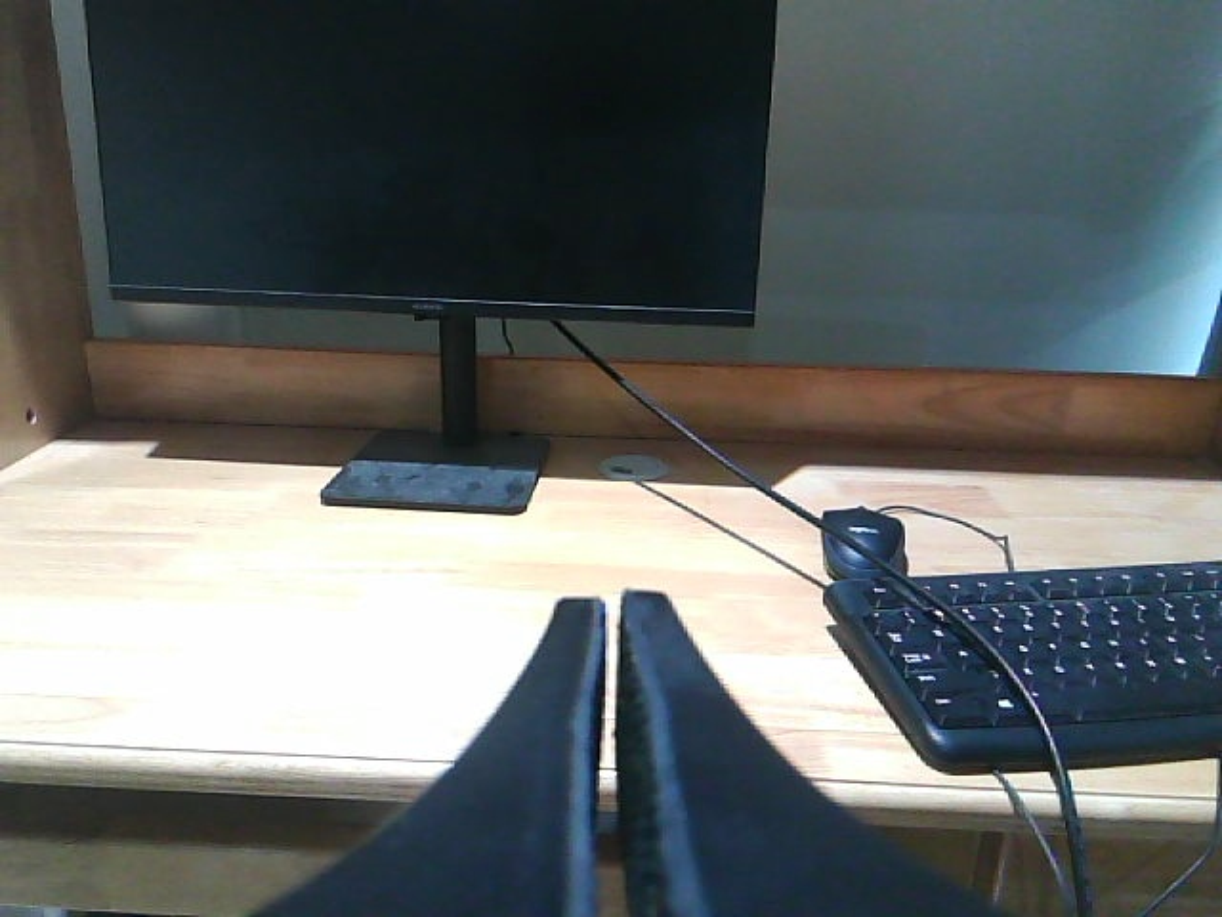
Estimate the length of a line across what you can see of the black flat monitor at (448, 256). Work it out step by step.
Real size ≈ 53.1 cm
Edge pixels: (109, 256), (758, 256)
Size in pixels = 758 - 109 = 649 px
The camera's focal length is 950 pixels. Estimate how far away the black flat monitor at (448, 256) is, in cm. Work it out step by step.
Distance from the camera = focal length × real size / size in pixels = 950 × 53.1 / 649 = 77.7 cm
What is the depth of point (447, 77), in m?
0.732
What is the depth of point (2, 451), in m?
0.840
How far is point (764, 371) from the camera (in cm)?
95.9
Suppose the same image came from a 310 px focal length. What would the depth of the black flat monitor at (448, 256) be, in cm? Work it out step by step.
Distance from the camera = focal length × real size / size in pixels = 310 × 53.1 / 649 = 25.4 cm
